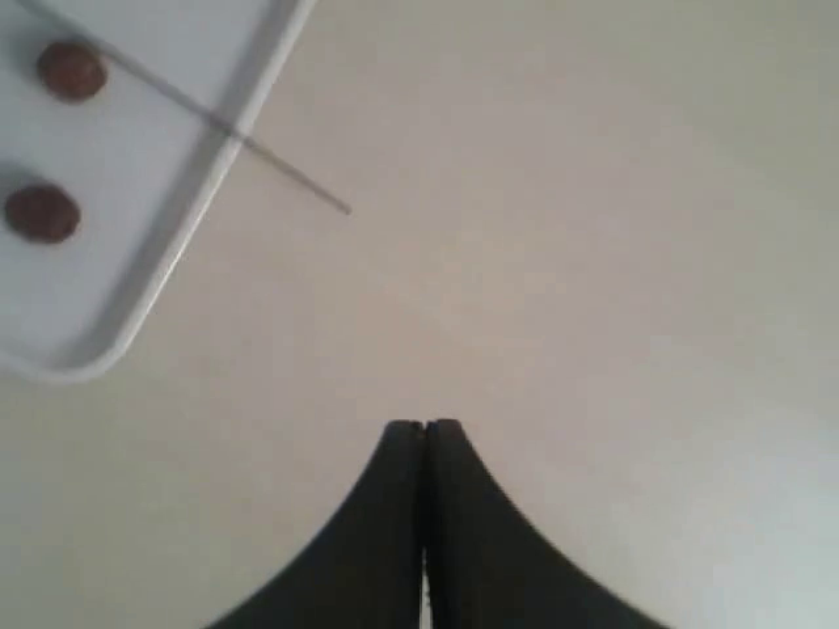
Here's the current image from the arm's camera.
Which vertical adjustment, up or down in the camera picture, aims the jaws straight at the thin metal skewer? Answer in a sentence.
In the gripper's camera frame, the direction toward the thin metal skewer is up.
The white tray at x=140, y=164 is the target. How far do I shift sideways and vertically to align? Answer in a sentence.
In the plane perpendicular to the gripper's axis, the tool must move to align with the white tray by 0.126 meters left and 0.023 meters up.
Estimate the camera's range to the thin metal skewer. Answer in a sentence.
The z-distance from the camera to the thin metal skewer is 0.297 meters.
The gripper must shift which way to line up with the thin metal skewer, left or right? Answer in a sentence.
For alignment with the thin metal skewer, the direction of travel is left.
